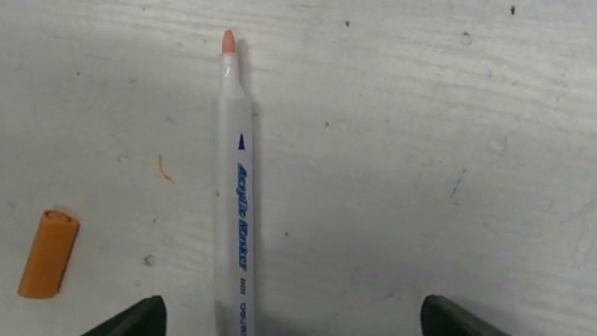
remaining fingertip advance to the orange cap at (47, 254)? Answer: approximately 0.024 m
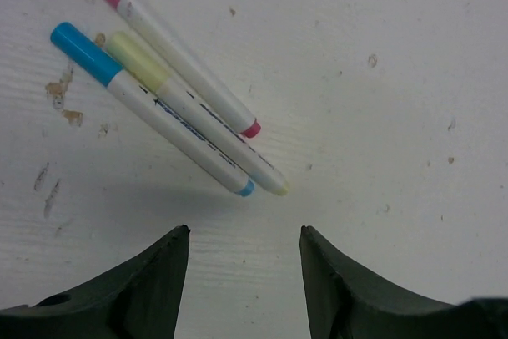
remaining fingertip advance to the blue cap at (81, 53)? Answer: approximately 0.061 m
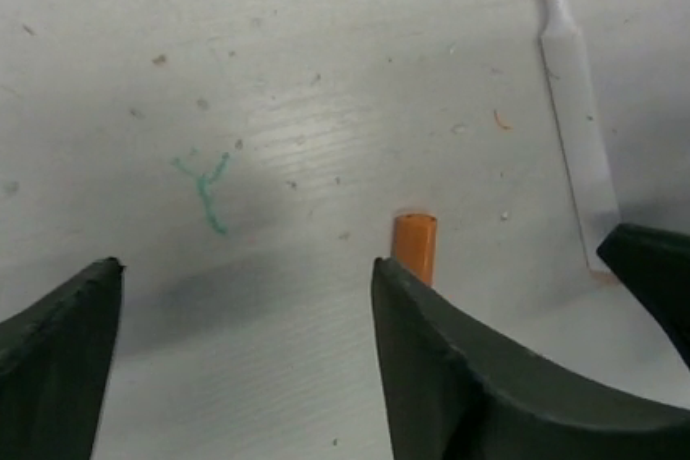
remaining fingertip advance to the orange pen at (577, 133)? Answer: approximately 0.067 m
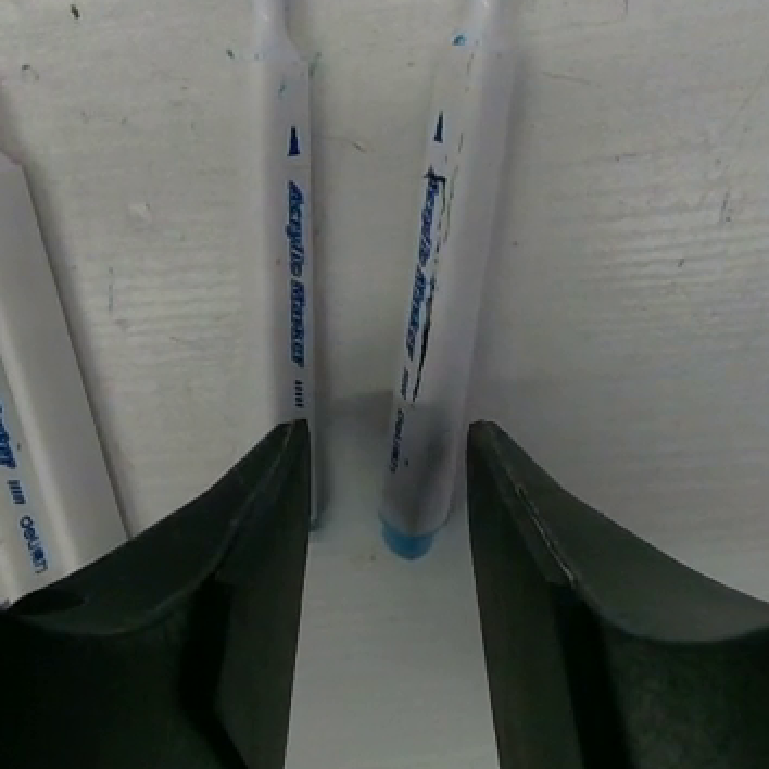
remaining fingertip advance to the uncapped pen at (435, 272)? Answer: approximately 0.015 m
